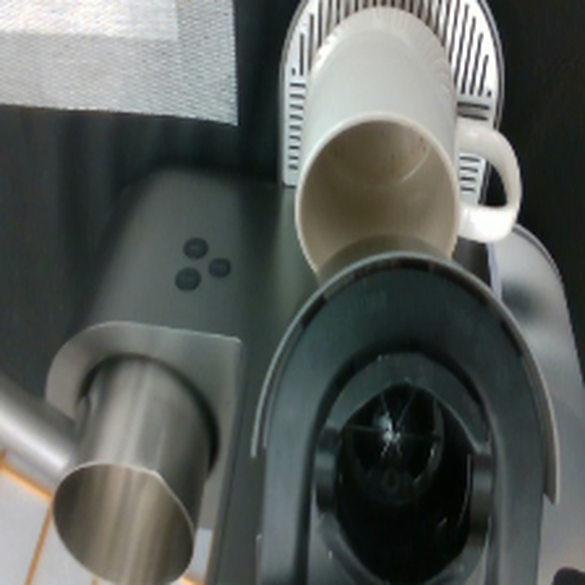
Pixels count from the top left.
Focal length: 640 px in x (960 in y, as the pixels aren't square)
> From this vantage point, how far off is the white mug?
44.4 centimetres
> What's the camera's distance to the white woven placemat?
47.3 centimetres
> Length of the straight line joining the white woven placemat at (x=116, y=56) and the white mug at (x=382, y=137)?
19.9 centimetres
